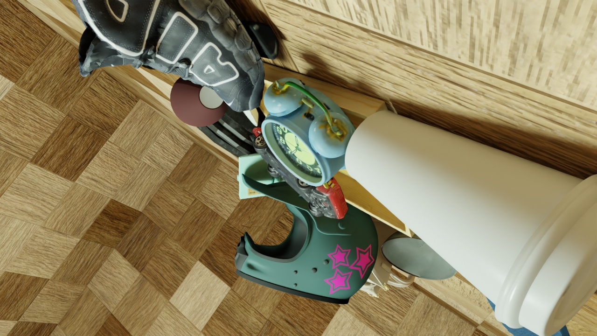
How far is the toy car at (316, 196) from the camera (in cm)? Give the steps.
Endpoints: (253, 129), (344, 216)
Physical size ≈ 18.9 cm
Apparent size = √((344 − 253)² + (216 − 129)²) = 126 px
Focal length ≈ 430 px
Depth = focal length × physical size ÷ apparent size = 430 × 18.9 ÷ 126 = 64.5 cm
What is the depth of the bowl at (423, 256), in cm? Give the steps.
Endpoints: (392, 234), (448, 278)
Physical size ≈ 14.1 cm
Apparent size = √((448 − 392)² + (278 − 234)²) = 71 px
Depth = focal length × physical size ÷ apparent size = 430 × 14.1 ÷ 71 = 85.4 cm
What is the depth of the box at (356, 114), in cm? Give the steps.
Endpoints: (287, 70), (409, 236)
Physical size ≈ 29.1 cm
Apparent size = √((409 − 287)² + (236 − 70)²) = 206 px
Depth = focal length × physical size ÷ apparent size = 430 × 29.1 ÷ 206 = 60.7 cm
